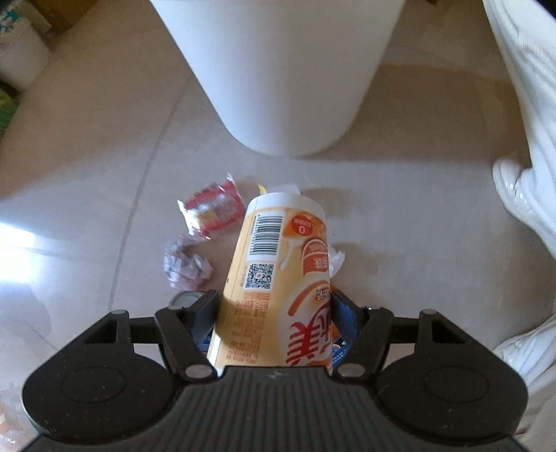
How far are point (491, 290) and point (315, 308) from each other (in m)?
0.36

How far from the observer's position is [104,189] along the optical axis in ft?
1.17

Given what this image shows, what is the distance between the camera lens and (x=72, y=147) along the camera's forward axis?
38.2 cm

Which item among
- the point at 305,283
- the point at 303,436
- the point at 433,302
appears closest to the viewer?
the point at 303,436

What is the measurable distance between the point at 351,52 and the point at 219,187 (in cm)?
23.4

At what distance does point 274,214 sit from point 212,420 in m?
0.11

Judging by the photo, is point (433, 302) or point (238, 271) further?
point (433, 302)

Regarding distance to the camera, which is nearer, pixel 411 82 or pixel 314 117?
pixel 314 117

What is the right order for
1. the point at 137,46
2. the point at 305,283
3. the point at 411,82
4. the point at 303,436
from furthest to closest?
the point at 137,46 → the point at 411,82 → the point at 305,283 → the point at 303,436

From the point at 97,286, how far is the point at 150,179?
19.1cm

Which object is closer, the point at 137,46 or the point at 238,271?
the point at 238,271

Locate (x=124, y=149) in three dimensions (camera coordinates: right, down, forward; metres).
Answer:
(-0.263, -0.143, 0.367)

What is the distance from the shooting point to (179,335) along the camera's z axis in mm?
78

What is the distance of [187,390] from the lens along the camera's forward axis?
0.05 meters

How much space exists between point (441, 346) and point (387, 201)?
0.29 meters

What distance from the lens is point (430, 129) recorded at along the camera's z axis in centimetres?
34.0

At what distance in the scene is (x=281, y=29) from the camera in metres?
0.13

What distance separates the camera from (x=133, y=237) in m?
0.34

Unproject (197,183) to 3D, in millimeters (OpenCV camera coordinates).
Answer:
(-113, -71, 345)

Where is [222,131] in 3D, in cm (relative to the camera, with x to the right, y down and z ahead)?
(-8.3, -15.1, 35.7)

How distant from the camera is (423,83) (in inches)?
14.12

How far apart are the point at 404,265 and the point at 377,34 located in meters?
0.27

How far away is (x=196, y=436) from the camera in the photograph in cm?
3.8
